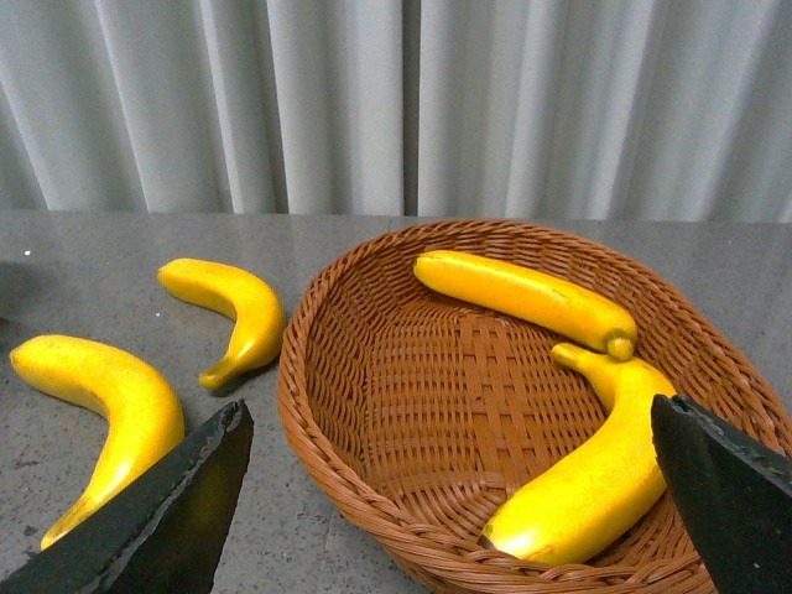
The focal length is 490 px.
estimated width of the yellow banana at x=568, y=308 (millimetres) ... 40
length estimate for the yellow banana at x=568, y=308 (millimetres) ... 178
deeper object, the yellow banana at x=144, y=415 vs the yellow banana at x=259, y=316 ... yellow banana at x=259, y=316
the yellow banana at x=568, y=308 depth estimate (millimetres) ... 359
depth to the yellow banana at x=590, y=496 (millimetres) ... 216
